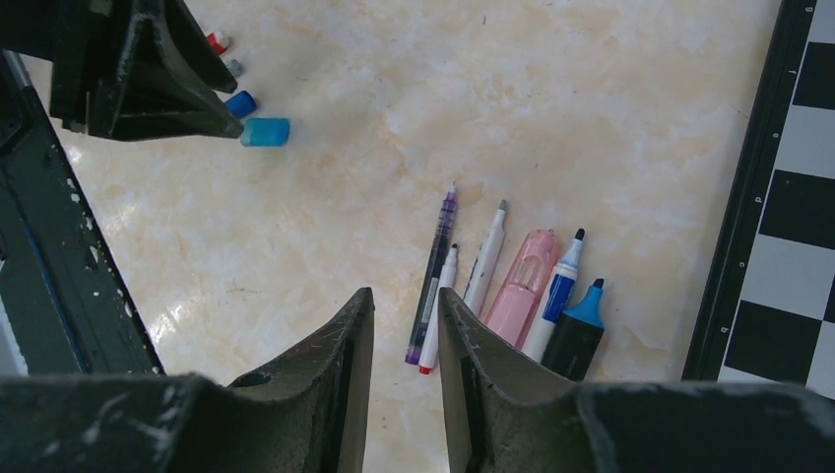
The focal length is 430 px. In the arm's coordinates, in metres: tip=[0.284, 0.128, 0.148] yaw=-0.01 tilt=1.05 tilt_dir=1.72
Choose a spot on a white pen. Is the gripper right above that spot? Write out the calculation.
White pen: at (450, 265)
Where the gripper would land: (464, 302)
Offset right in the picture ~ -0.008 m
Offset up in the picture ~ 0.024 m
Picture right, in the arm's axes = (cos(yaw), sin(yaw)) = (cos(-0.01), sin(-0.01)) = (1.000, -0.010)
Picture up, in the arm's axes = (-sin(yaw), cos(yaw)) = (0.010, 1.000)
Move = offset right * picture right + offset up * picture up = -0.008 * (1.000, -0.010) + 0.024 * (0.010, 1.000) = (-0.008, 0.024) m
Target = tip + move = (0.284, 0.128) + (-0.008, 0.024) = (0.276, 0.152) m
Distance to move = sqrt((-0.008)**2 + 0.024**2) = 0.025 m
Lined up (within 0.02 m)? 0.025 >= 0.02, so no
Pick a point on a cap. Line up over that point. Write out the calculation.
Cap: at (265, 130)
Where the gripper would land: (464, 302)
Offset right in the picture ~ -0.149 m
Offset up in the picture ~ 0.129 m
Picture right, in the arm's axes = (cos(yaw), sin(yaw)) = (cos(-0.01), sin(-0.01)) = (1.000, -0.010)
Picture up, in the arm's axes = (-sin(yaw), cos(yaw)) = (0.010, 1.000)
Move = offset right * picture right + offset up * picture up = -0.149 * (1.000, -0.010) + 0.129 * (0.010, 1.000) = (-0.148, 0.130) m
Target = tip + move = (0.284, 0.128) + (-0.148, 0.130) = (0.136, 0.258) m
Distance to move = sqrt((-0.148)**2 + 0.130**2) = 0.197 m
Lined up to begin with (within 0.02 m)? 0.197 >= 0.02, so no
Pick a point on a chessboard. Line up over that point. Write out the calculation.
Chessboard: at (763, 335)
Where the gripper would land: (464, 302)
Offset right in the picture ~ 0.156 m
Offset up in the picture ~ -0.017 m
Picture right, in the arm's axes = (cos(yaw), sin(yaw)) = (cos(-0.01), sin(-0.01)) = (1.000, -0.010)
Picture up, in the arm's axes = (-sin(yaw), cos(yaw)) = (0.010, 1.000)
Move = offset right * picture right + offset up * picture up = 0.156 * (1.000, -0.010) + (-0.017) * (0.010, 1.000) = (0.156, -0.019) m
Target = tip + move = (0.284, 0.128) + (0.156, -0.019) = (0.440, 0.109) m
Distance to move = sqrt(0.156**2 + (-0.019)**2) = 0.157 m
Lined up to begin with (within 0.02 m)? 0.157 >= 0.02, so no
